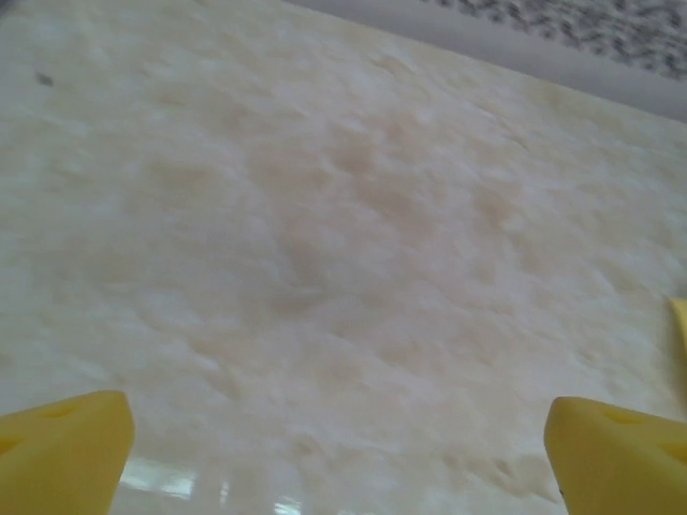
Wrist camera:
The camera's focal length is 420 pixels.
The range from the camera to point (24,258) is 0.289 meters.
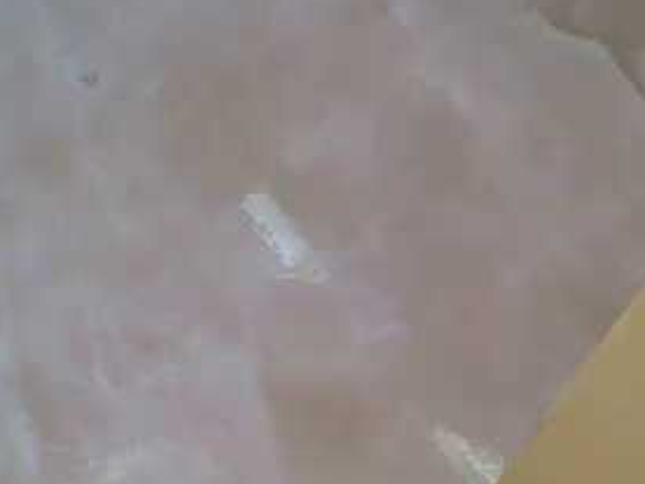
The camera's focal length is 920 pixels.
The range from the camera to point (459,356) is 0.191 meters.
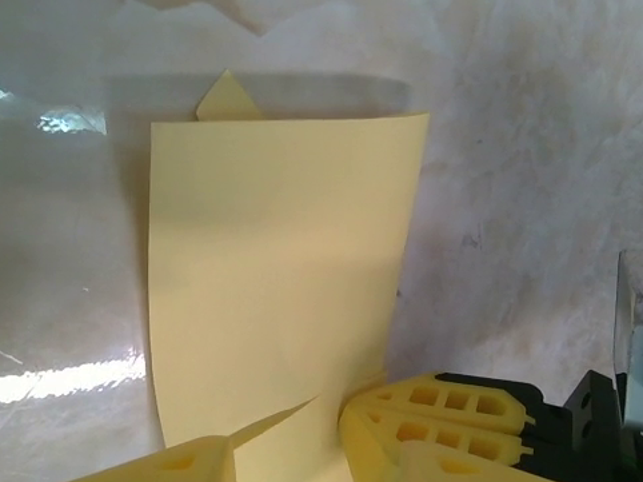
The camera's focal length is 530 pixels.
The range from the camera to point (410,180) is 0.186 meters.
